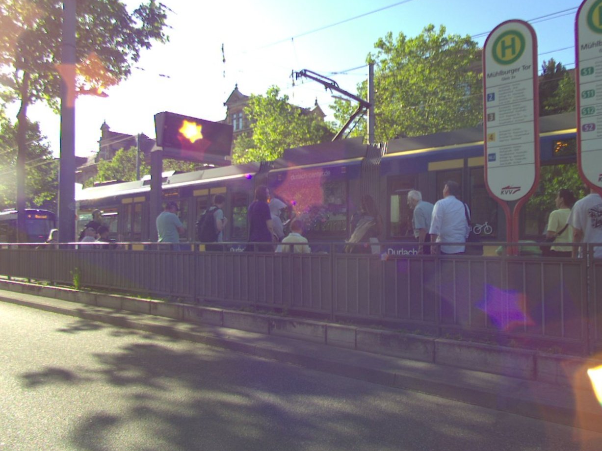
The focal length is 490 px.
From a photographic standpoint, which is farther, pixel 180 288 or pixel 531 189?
pixel 180 288

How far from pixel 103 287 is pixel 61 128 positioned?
4402 millimetres

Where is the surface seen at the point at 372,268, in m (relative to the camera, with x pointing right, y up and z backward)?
(0.82, -0.48, -5.47)

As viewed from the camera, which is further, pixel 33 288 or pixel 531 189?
pixel 33 288

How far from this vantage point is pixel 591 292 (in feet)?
13.1

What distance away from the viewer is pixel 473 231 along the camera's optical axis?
6397 mm

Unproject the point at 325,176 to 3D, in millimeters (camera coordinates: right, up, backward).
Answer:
(557, 1070, -10973)

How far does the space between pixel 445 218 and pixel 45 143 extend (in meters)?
50.7

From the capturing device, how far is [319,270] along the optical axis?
6.10 meters

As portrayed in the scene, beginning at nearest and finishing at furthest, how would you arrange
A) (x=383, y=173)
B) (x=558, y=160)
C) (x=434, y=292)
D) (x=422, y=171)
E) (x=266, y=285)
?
(x=558, y=160) < (x=434, y=292) < (x=266, y=285) < (x=422, y=171) < (x=383, y=173)

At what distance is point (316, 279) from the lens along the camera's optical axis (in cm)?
607

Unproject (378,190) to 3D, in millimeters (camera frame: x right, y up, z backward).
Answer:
(1587, 688, -9886)

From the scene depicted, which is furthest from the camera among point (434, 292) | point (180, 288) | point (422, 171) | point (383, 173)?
point (383, 173)

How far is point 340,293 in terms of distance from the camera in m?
5.81

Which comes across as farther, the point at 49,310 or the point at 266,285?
the point at 49,310

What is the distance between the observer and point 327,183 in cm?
1088

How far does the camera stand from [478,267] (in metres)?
4.62

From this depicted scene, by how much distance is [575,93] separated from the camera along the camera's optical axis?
419 centimetres

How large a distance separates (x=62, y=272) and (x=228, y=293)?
5.86 metres

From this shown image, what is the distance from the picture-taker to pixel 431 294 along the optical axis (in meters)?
5.00

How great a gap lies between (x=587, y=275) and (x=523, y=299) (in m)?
0.58

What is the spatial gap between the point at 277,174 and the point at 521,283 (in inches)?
325

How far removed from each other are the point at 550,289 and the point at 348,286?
2.26 meters
